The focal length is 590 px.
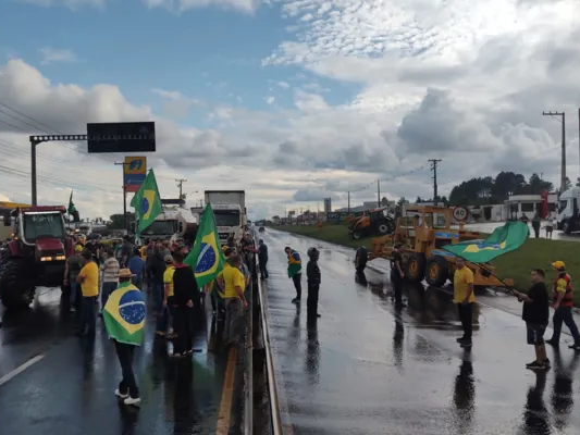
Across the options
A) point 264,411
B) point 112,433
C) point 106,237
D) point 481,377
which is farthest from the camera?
point 106,237

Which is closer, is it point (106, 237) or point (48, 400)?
point (48, 400)

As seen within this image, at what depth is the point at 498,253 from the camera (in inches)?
503

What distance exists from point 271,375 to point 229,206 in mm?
27579

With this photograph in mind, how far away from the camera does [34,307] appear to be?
16170 millimetres

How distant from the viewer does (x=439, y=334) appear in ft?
43.0

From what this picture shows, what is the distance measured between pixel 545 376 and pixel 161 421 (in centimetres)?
628

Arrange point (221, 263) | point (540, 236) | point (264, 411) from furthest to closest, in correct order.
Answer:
1. point (540, 236)
2. point (221, 263)
3. point (264, 411)

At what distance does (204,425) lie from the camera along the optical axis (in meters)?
6.75

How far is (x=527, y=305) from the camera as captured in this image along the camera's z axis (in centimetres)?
1018

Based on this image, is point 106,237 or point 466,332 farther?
point 106,237

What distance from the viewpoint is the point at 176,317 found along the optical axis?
9.76 metres

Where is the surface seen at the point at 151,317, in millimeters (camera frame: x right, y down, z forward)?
(-3461, 2493, 14508)

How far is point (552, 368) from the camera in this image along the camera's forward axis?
1026 centimetres

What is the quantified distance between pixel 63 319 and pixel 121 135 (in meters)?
22.5

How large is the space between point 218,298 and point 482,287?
12.0 meters

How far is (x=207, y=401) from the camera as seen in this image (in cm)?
765

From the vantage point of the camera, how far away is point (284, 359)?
10556mm

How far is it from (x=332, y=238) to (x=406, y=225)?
4044cm

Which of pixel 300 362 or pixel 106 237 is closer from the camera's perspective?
pixel 300 362

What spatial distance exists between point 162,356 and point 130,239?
377 inches

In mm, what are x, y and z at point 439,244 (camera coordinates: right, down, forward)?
(5493, 987, 21996)

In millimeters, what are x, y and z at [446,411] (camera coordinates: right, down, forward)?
(2040, 2537, 7776)
